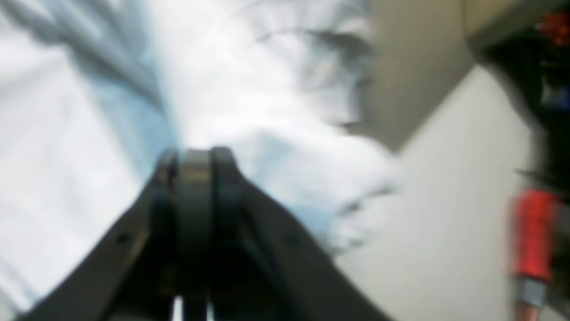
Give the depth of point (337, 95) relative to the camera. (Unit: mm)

270 mm

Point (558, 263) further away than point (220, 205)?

yes

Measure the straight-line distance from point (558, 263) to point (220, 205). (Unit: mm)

339 mm

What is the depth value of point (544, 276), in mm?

326 mm

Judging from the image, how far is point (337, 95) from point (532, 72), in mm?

242 mm

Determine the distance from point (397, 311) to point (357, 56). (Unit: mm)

156 mm

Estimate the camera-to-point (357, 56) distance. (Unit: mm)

287 mm

